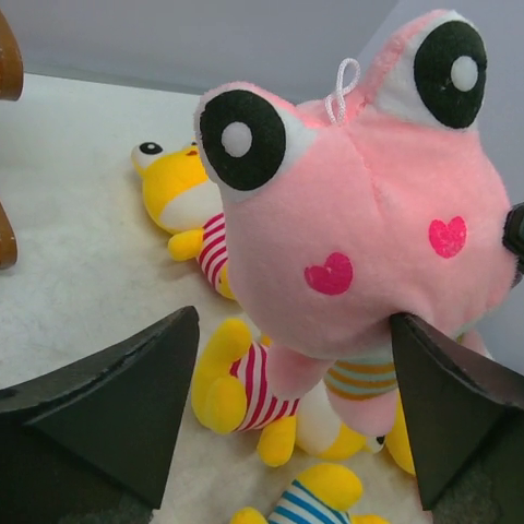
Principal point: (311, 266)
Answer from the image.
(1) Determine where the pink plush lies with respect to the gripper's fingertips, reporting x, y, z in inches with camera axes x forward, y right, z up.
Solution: (-1.0, 0.8, 1.2)
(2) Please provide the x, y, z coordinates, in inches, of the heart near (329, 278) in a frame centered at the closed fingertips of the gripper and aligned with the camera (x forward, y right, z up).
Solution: (-0.8, 0.4, 0.5)
